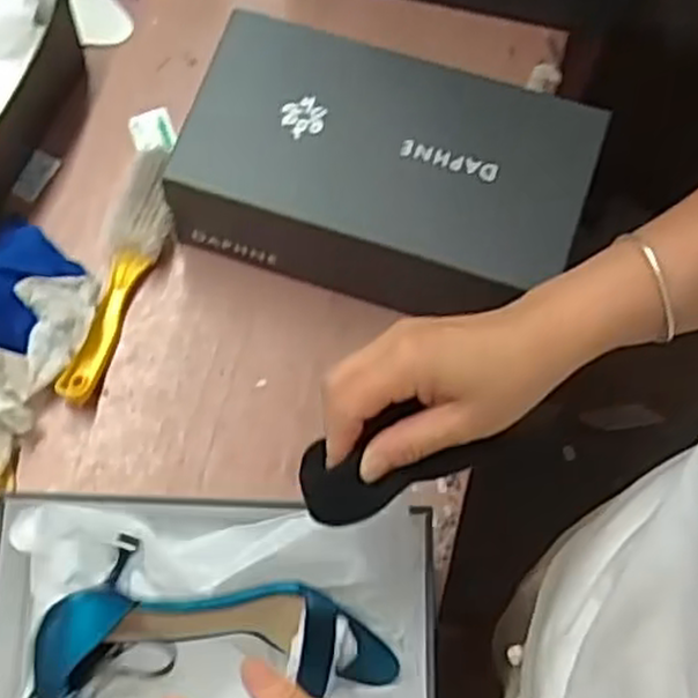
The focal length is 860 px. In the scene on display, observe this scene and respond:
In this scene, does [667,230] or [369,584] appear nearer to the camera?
[667,230]

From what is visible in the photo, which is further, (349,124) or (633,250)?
(349,124)

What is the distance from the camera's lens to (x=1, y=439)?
2.062ft

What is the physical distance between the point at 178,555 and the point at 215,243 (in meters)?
0.275

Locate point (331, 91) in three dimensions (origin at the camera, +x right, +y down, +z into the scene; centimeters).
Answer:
(-1.8, -18.6, 67.2)

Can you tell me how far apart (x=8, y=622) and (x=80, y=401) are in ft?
0.619

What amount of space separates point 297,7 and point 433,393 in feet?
1.815

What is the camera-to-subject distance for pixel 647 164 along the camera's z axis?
1166 millimetres

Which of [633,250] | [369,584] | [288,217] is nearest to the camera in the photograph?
[633,250]

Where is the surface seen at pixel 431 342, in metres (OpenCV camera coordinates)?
(0.039, -0.001, 0.436)

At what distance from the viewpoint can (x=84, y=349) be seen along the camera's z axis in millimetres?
672

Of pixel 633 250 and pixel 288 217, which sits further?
pixel 288 217

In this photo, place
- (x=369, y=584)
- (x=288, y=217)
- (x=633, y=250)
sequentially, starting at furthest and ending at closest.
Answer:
(x=288, y=217)
(x=369, y=584)
(x=633, y=250)

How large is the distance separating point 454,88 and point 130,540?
0.408m

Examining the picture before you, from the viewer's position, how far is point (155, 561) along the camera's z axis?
1.813 ft

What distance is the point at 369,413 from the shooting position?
17.30 inches

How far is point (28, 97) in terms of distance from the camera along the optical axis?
78.0 centimetres

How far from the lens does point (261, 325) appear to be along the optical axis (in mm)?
708

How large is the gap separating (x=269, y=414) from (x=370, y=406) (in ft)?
0.828

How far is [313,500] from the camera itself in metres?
0.453

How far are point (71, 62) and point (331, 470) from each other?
0.519m

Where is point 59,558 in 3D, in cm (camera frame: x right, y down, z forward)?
(-18.5, 13.4, 51.7)

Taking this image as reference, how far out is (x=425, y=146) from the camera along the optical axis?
66.7cm
